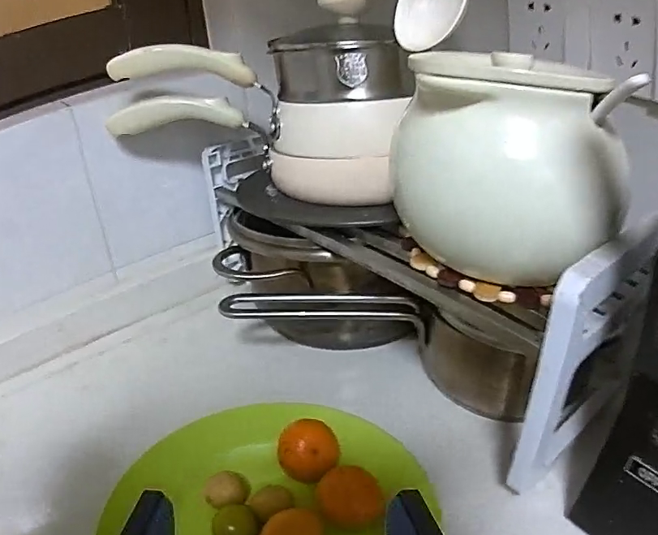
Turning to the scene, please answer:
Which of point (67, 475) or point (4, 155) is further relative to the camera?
point (4, 155)

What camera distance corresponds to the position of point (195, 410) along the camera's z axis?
1.287ft

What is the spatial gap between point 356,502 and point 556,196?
0.663 ft

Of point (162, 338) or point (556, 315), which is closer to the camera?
point (556, 315)

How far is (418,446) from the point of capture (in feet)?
1.139

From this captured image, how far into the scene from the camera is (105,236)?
48.5cm

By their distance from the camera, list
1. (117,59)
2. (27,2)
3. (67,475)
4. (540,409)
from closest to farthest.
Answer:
(540,409), (67,475), (117,59), (27,2)

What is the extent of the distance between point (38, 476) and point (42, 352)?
0.170 m

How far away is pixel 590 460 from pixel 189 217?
0.458 metres

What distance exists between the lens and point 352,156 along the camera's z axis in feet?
1.259

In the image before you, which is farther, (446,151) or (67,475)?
(67,475)

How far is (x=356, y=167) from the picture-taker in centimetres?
38.4

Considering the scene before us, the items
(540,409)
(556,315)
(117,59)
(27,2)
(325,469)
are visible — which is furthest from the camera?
(27,2)

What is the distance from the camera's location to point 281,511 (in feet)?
0.899

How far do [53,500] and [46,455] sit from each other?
0.054 meters

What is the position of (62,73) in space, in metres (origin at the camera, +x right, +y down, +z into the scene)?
(-0.273, -0.222, 0.454)

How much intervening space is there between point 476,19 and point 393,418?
1.233 feet

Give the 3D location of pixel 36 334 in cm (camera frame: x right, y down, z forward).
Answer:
(-29.9, 5.8, 44.9)

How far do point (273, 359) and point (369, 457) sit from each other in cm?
15.8

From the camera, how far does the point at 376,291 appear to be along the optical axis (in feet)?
1.379

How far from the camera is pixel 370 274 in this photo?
416mm

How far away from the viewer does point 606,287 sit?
23.3cm

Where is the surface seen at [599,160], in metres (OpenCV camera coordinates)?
(0.144, -0.063, 0.236)
